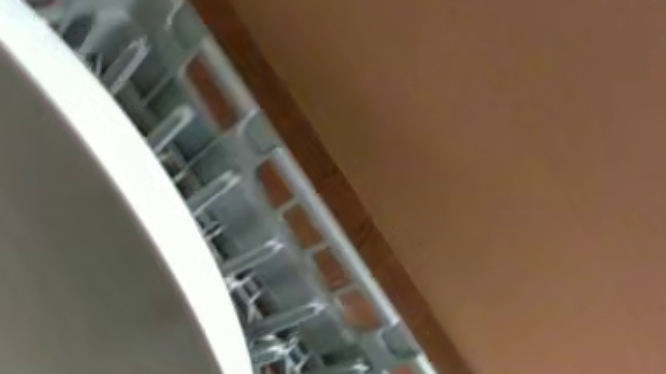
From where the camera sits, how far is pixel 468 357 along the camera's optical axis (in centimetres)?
62.6

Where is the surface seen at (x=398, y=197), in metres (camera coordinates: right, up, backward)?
(0.063, -0.011, -0.590)

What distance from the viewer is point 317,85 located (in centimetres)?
58.1

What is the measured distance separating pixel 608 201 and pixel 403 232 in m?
0.187

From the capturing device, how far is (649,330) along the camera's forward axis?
0.530 m

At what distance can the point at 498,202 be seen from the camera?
545mm

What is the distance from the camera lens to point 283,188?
0.448 m

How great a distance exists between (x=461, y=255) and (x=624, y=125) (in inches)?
7.26

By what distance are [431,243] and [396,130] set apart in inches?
4.75

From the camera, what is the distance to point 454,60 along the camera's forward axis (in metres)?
0.512

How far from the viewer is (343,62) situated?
0.559m

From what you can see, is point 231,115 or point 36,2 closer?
point 36,2

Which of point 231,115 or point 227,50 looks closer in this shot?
point 231,115

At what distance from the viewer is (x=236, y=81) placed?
421 mm

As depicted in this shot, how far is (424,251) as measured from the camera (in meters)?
0.600

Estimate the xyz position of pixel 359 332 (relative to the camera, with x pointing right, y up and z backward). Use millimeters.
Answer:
(19, -110, -429)

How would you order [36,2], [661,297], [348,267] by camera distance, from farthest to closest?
[661,297], [348,267], [36,2]

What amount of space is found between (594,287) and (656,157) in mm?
128

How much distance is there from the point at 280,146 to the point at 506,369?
0.364 meters

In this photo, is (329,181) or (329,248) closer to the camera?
(329,248)

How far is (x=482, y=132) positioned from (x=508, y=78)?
52mm

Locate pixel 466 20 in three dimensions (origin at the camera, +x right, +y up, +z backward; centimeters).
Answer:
(10.6, 13.5, -49.4)

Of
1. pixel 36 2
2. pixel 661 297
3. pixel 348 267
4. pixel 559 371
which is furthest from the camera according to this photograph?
pixel 559 371
